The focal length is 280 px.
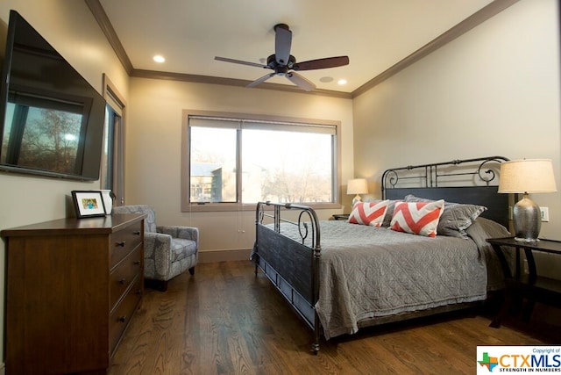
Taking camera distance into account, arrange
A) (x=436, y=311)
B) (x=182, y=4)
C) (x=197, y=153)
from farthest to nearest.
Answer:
(x=197, y=153) → (x=182, y=4) → (x=436, y=311)

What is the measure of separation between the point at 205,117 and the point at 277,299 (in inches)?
111

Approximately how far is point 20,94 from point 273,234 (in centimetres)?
207

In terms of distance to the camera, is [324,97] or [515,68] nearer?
[515,68]

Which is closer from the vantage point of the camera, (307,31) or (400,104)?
(307,31)

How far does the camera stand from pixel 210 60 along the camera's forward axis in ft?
12.0

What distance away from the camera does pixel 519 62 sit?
2436 millimetres

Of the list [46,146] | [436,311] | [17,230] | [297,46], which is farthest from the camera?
[297,46]

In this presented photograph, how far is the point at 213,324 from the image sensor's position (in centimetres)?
220

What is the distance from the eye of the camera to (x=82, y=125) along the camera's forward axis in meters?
2.10

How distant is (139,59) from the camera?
3604 mm

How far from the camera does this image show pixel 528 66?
2.38 meters

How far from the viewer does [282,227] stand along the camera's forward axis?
3.06 meters

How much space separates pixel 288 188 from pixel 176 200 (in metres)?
1.77

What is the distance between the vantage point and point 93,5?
2.47 meters

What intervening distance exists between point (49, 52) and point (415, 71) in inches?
146

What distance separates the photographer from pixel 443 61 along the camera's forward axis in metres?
3.16

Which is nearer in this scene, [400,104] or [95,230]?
[95,230]

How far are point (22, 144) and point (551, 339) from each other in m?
3.54

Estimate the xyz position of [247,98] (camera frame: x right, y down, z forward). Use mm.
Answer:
(-518, -1394, 4344)

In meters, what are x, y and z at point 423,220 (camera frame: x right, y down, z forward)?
(1.31, 0.30, 2.52)

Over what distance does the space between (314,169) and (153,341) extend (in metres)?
3.50

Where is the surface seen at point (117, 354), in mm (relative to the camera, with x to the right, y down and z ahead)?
(-1061, 1081, 1790)
